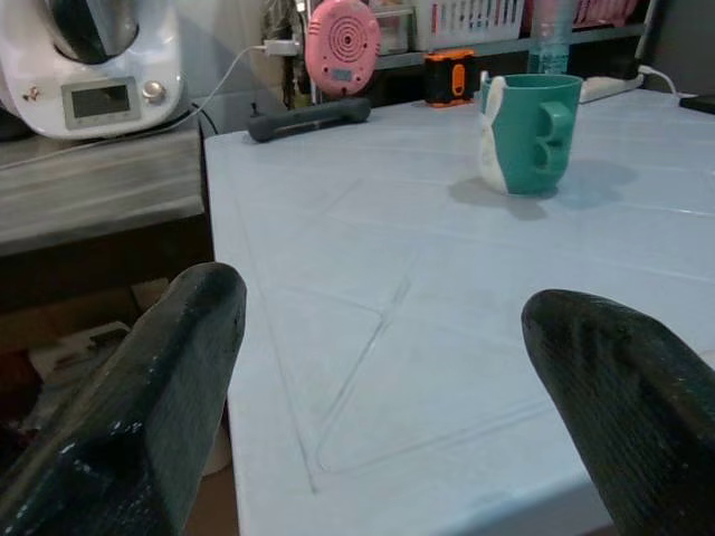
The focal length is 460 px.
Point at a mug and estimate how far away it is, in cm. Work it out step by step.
Position in the image: (527, 108)
Edge pixels: (482, 133), (571, 134)
Size in pixels = √((571 - 482)² + (134 - 133)²) = 89 px
True size ≈ 7.5 cm
Distance from the camera = focal length × true size / size in pixels = 460 × 7.5 / 89 = 38.8 cm
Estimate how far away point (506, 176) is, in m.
0.406
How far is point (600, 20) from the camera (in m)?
0.913
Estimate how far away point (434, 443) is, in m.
0.196
